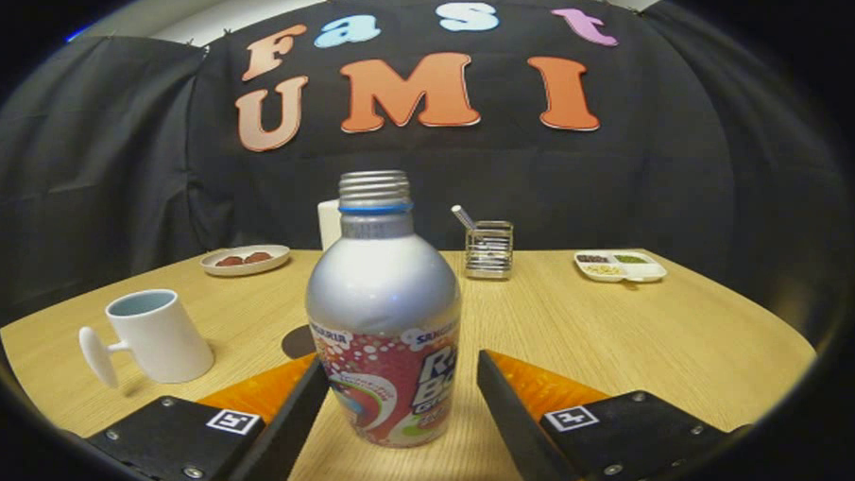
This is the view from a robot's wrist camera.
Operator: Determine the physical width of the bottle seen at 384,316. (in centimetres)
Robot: roughly 6.5 centimetres
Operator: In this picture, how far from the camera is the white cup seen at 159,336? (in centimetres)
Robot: roughly 20.2 centimetres
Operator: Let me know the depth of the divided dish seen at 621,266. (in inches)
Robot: roughly 17.9 inches
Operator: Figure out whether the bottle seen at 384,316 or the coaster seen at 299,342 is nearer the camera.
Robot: the bottle
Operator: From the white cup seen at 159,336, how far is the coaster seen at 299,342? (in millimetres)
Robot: roughly 158 millimetres
